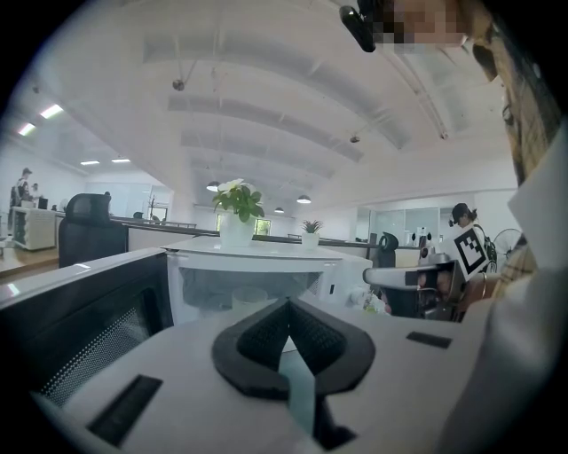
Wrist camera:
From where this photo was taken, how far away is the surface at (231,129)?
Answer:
2843 millimetres
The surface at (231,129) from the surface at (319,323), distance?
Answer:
4084 millimetres
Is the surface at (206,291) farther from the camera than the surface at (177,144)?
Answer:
Nope
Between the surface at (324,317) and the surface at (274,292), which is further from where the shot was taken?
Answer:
The surface at (274,292)
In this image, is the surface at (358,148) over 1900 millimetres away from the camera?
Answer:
Yep
